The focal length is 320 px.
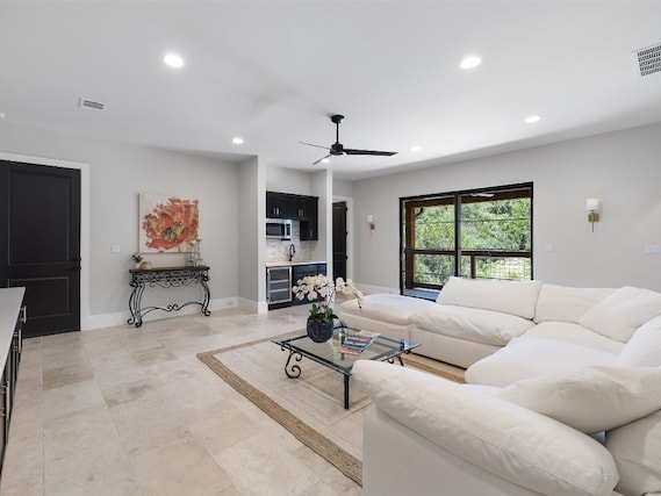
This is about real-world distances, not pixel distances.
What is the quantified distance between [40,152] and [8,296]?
85.0 inches

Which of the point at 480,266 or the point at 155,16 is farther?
the point at 480,266

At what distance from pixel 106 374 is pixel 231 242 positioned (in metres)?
3.24

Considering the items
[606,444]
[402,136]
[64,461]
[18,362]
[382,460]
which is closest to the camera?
[606,444]

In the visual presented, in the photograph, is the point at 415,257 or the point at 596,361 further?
the point at 415,257

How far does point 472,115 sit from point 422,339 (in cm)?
265

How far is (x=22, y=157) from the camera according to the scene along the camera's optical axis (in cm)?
388

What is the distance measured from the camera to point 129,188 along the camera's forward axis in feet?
15.6

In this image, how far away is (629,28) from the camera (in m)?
2.38

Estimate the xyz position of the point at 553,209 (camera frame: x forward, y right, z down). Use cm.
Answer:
(517, 342, -59)

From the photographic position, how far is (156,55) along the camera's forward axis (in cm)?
249

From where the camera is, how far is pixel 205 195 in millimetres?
5531

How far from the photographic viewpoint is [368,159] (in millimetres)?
5843

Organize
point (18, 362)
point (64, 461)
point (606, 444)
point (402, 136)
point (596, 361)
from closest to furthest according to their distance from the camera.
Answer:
1. point (606, 444)
2. point (64, 461)
3. point (596, 361)
4. point (18, 362)
5. point (402, 136)

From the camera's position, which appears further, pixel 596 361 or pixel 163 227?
pixel 163 227

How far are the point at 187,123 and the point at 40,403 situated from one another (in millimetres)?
3172

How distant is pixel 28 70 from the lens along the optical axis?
8.65 feet

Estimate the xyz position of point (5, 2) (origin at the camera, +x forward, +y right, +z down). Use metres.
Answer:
(1.93, -2.04, -1.54)

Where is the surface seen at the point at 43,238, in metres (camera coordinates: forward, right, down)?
(4.05, -3.76, -0.12)

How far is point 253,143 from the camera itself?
15.6ft

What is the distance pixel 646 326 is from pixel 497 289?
1.47 metres

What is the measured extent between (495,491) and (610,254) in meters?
5.01

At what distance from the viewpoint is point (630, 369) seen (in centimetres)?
105
